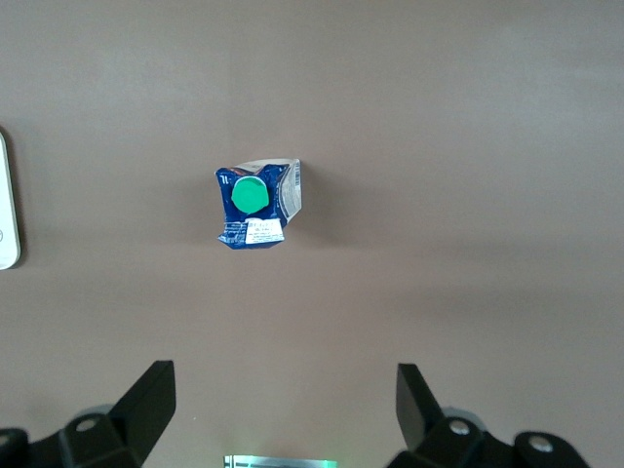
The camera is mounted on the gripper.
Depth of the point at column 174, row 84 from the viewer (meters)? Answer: Along the camera's viewing axis, the point at column 174, row 84 is 0.511 m out.
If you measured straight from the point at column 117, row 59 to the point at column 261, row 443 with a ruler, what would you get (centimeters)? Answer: The distance from the point at column 117, row 59 to the point at column 261, row 443 is 63.5 cm.
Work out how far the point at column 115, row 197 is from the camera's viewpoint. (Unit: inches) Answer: From where the picture was taken, the point at column 115, row 197 is about 21.7 in away.
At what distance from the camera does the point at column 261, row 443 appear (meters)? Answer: The point at column 261, row 443 appears at a camera distance of 0.643 m.
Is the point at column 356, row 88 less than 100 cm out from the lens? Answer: yes
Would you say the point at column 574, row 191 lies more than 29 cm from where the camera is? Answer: yes
